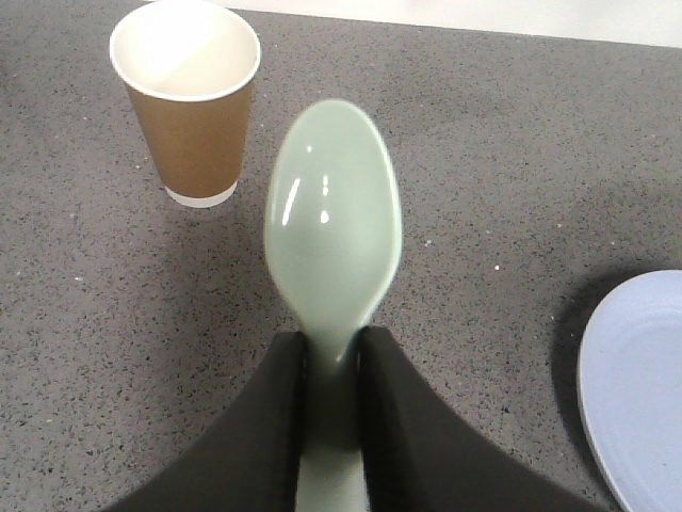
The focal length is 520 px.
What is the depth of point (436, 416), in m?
0.081
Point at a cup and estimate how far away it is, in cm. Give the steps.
Location: (185, 56)
Opposite edges: (140, 122), (255, 73)
Span in the image = sqrt((255 - 140)^2 + (122 - 73)^2) = 125 px
Real span: about 8.0 cm
Distance = focal length * real span / span in the image = 520 * 8.0 / 125 = 33.3 cm
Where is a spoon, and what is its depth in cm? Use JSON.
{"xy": [333, 235], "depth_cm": 12.3}
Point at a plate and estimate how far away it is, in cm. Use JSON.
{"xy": [631, 349], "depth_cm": 39.1}
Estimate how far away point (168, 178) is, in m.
0.386
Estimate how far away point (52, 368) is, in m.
0.340
